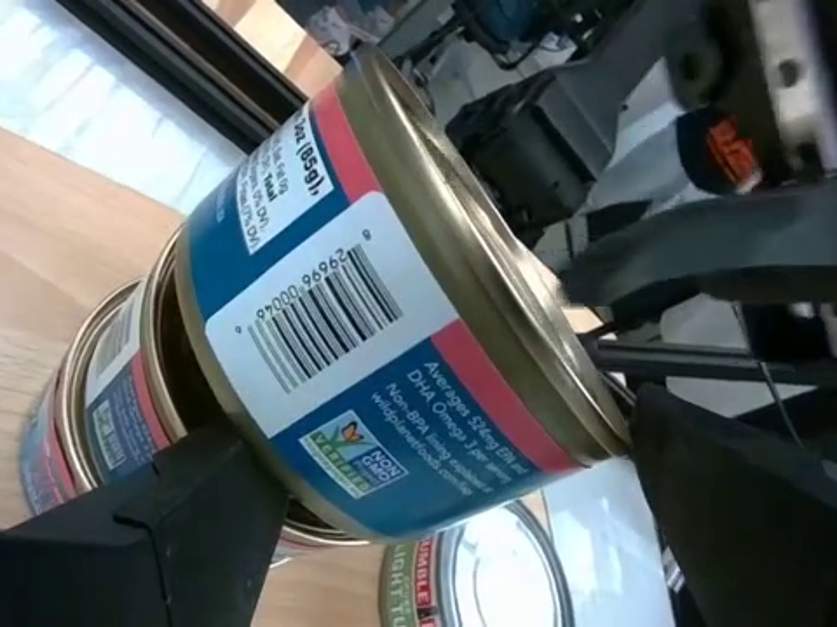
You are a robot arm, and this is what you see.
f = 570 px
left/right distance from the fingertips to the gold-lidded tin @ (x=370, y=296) left 1.5 centimetres
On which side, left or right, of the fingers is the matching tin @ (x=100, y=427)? left
